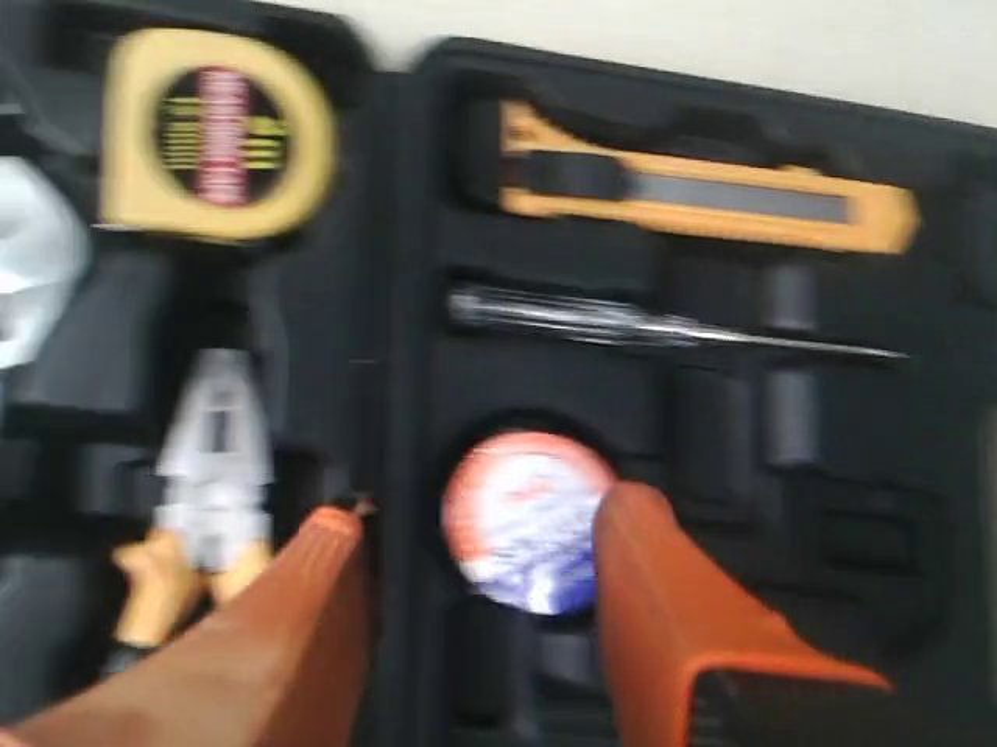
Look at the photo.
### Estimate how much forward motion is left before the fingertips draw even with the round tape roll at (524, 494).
7.7 centimetres

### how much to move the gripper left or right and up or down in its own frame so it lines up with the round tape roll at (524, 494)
right: 0.9 centimetres, down: 3.8 centimetres

